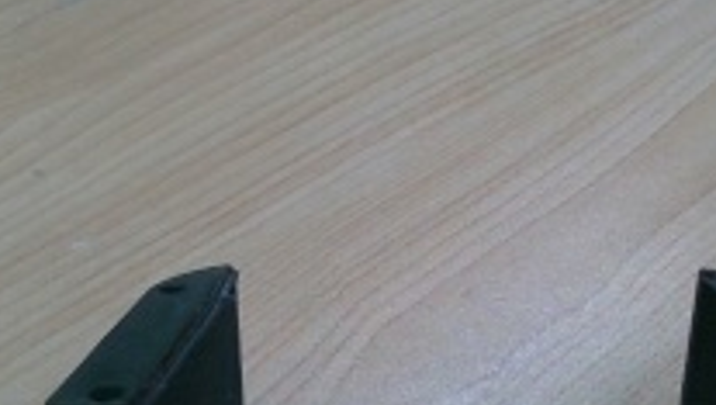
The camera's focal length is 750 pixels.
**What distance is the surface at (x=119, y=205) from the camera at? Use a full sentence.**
The distance between the lens and the surface at (x=119, y=205) is 0.177 meters.

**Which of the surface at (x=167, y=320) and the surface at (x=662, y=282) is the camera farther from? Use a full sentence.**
Given the surface at (x=167, y=320) and the surface at (x=662, y=282), the farther one from the lens is the surface at (x=662, y=282).

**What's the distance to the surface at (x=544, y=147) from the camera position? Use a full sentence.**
Looking through the camera, the surface at (x=544, y=147) is about 0.179 meters away.

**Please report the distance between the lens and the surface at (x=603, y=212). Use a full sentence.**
The z-distance from the camera to the surface at (x=603, y=212) is 0.162 meters.

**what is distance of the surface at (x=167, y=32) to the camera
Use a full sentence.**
From where the picture was taken, the surface at (x=167, y=32) is about 0.232 meters away.

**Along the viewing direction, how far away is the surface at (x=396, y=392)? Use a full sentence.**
The surface at (x=396, y=392) sits 0.134 meters from the camera.

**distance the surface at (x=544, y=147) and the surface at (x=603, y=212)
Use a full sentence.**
The direct distance between the surface at (x=544, y=147) and the surface at (x=603, y=212) works out to 0.025 meters.

